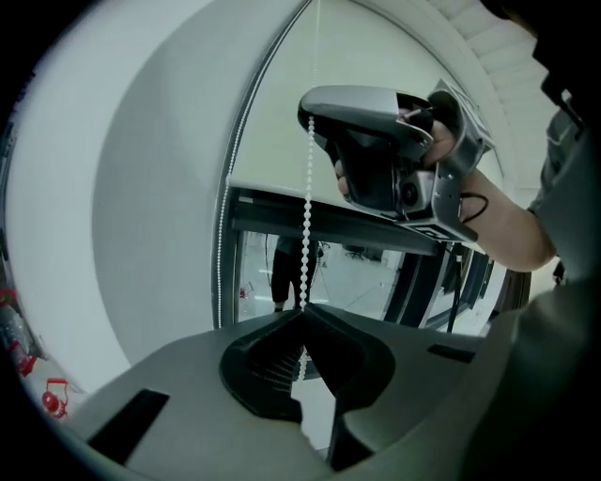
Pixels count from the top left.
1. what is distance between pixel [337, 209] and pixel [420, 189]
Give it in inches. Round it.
Looks like 11in.
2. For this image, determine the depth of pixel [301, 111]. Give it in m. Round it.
Roughly 0.09m.
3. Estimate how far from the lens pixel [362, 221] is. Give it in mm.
387mm, roughly.
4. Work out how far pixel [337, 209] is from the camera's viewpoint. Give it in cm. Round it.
Pixel [337, 209] sits about 37cm away.
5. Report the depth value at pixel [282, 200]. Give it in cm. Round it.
33cm or so.
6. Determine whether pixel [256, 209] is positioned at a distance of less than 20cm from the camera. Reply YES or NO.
NO
